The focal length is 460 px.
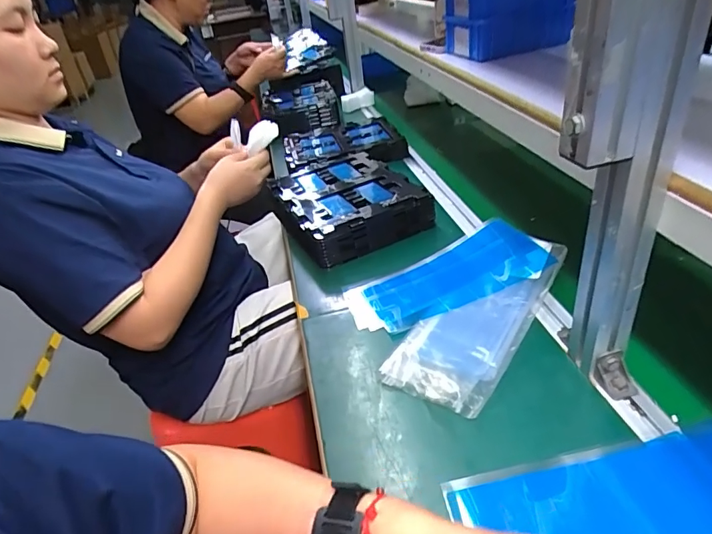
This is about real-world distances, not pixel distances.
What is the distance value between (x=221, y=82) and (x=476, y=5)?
0.87m

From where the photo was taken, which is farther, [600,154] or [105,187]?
[105,187]

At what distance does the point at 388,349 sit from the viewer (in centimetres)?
56.8

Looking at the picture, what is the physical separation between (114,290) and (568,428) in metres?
0.55

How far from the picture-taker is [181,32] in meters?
1.27

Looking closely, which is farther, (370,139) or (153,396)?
(370,139)

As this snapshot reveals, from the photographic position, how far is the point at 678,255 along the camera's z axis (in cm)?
64.2

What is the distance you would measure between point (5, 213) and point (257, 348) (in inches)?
15.36

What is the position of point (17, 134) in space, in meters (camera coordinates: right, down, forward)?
(-0.453, -0.177, 0.618)

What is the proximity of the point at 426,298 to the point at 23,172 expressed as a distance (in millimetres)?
532

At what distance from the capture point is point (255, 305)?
791mm

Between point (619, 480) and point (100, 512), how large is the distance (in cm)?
41.2

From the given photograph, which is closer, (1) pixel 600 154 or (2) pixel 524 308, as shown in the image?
(1) pixel 600 154

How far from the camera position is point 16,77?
592 mm

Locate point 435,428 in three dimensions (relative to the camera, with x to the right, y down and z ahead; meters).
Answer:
(0.082, 0.167, 0.476)

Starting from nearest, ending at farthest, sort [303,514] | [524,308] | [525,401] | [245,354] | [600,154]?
[303,514] < [600,154] < [525,401] < [524,308] < [245,354]

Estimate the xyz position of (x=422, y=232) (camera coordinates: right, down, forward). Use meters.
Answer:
(0.113, -0.059, 0.789)

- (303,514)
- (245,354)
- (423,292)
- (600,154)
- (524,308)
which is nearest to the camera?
(303,514)

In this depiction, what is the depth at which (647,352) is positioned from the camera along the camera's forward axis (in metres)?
0.69

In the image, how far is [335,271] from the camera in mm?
740

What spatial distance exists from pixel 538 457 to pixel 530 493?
0.03 meters

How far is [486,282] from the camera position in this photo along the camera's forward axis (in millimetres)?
628

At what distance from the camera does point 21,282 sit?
0.57 metres
